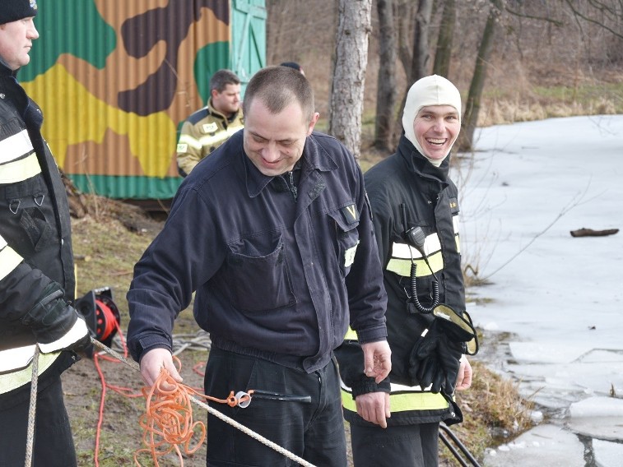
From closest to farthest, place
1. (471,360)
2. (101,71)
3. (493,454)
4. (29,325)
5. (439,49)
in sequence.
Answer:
(29,325), (493,454), (471,360), (101,71), (439,49)

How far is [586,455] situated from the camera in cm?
522

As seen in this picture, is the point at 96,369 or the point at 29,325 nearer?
the point at 29,325

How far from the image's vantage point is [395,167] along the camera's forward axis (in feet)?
10.9

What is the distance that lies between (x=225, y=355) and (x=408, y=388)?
82cm

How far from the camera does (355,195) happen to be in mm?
2974

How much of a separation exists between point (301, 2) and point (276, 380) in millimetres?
24706

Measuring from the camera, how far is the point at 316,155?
282 centimetres

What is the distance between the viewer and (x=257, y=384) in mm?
2685

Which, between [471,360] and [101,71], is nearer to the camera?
[471,360]

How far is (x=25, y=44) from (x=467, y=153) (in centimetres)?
1613

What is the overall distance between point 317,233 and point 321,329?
0.31m

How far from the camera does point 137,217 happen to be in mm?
11453

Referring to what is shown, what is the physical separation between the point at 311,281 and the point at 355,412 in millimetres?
762

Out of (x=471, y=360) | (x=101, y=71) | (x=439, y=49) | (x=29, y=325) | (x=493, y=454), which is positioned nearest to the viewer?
(x=29, y=325)

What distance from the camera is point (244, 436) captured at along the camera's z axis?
270 cm

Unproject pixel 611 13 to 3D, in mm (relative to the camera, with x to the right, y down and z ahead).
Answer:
(4984, -3664, 14087)

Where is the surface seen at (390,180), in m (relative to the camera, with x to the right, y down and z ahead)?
(0.30, -0.20, 3.24)

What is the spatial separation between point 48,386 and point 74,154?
914 centimetres

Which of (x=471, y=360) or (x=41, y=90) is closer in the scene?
(x=471, y=360)

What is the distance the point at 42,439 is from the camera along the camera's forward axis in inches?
113

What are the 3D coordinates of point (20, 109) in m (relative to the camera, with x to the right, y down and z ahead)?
(-0.94, -0.40, 2.72)

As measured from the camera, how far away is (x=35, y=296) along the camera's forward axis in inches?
97.8
